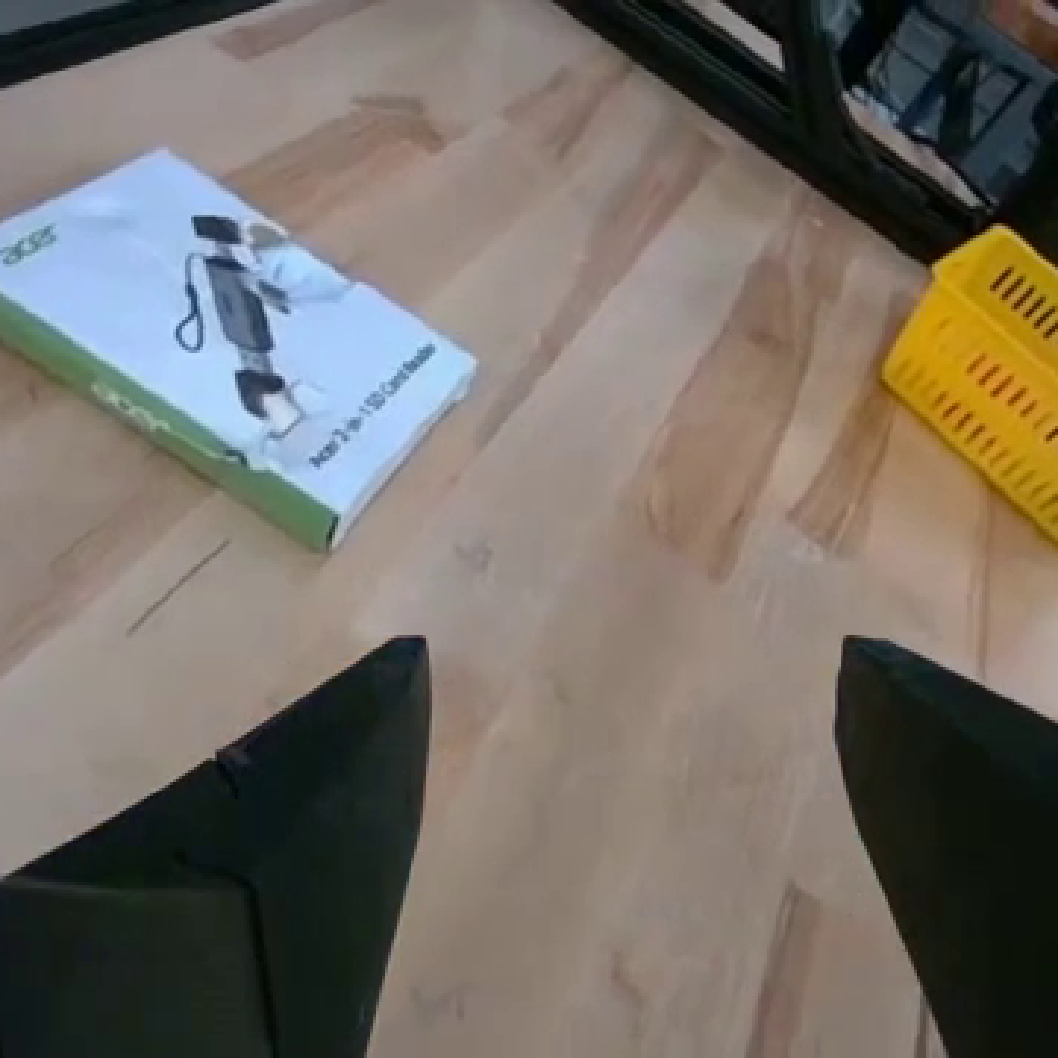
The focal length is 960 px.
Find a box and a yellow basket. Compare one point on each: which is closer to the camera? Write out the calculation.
Box: pixel (139, 280), depth ~ 24.6 cm
Yellow basket: pixel (1027, 377), depth ~ 38.5 cm
Depths: 24.6 < 38.5
Closer to the camera: box
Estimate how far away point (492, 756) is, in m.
0.227
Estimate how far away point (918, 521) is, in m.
0.374
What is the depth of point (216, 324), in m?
0.248
